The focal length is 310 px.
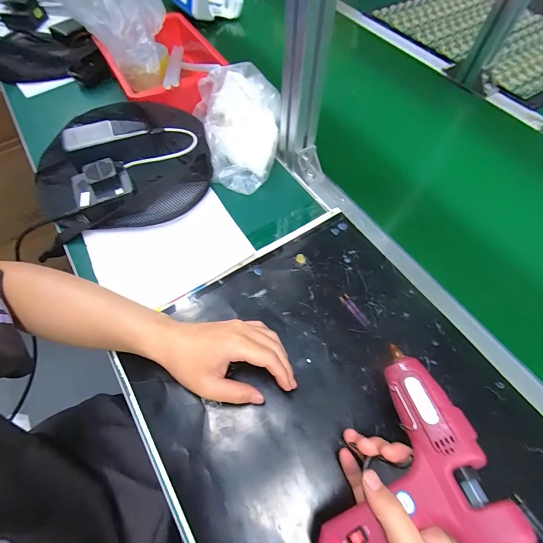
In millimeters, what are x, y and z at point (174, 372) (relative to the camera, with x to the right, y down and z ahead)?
(-94, 98, 299)

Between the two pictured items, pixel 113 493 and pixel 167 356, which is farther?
pixel 113 493

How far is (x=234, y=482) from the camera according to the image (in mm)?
300

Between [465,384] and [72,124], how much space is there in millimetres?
676

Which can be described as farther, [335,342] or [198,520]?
[335,342]

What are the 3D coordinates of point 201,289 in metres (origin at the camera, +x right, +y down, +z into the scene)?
(-0.091, 0.024, 0.399)

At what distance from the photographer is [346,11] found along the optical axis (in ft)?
2.373

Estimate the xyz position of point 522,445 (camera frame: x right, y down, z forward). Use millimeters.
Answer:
(258, 179, 317)

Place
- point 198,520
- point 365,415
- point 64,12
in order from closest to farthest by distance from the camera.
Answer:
point 198,520 < point 365,415 < point 64,12

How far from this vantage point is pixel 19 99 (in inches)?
25.98

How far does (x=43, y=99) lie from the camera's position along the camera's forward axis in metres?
0.654

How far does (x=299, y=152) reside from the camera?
0.469 m

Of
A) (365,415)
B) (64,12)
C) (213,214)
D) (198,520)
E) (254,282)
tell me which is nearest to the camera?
(198,520)

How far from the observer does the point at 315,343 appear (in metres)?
0.369

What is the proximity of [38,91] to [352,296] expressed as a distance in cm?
77.3

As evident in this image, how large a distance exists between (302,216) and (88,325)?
1.024 feet

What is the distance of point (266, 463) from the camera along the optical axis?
1.017 ft

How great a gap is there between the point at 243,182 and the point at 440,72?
1.763 ft

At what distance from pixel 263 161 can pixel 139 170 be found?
19.3 cm

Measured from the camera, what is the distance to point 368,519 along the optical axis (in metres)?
0.241

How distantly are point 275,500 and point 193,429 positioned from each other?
0.105 m

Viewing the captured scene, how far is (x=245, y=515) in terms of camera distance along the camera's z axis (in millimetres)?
289

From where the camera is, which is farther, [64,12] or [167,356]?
[64,12]
